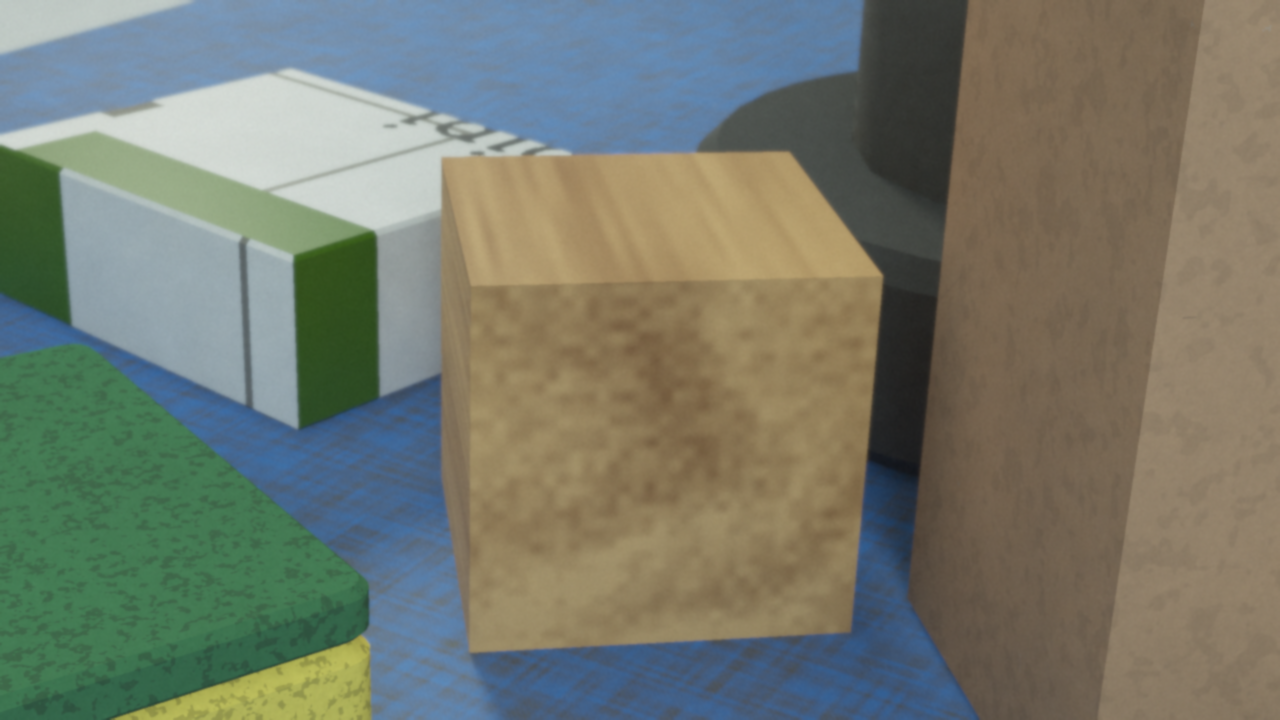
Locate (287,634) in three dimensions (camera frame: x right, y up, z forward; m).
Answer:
(-0.033, -0.026, 0.190)

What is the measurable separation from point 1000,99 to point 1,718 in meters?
0.127

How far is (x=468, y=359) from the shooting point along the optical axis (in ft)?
0.795

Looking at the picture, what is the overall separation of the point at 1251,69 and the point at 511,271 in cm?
9.3

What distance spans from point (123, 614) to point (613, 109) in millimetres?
310

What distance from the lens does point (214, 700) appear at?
18.9 cm

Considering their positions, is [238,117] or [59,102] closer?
[238,117]

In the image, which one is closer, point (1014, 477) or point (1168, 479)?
point (1168, 479)

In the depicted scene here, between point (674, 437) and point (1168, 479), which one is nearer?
point (1168, 479)

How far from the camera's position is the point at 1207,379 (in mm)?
195

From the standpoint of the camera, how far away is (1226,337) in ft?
0.634

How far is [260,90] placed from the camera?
383mm

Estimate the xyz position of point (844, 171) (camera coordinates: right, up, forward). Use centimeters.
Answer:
(3.4, 3.1, 33.0)

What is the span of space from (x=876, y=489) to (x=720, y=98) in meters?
0.212

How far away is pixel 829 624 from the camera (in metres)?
0.262

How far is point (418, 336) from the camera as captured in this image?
327 millimetres

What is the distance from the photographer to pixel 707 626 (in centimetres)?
25.9
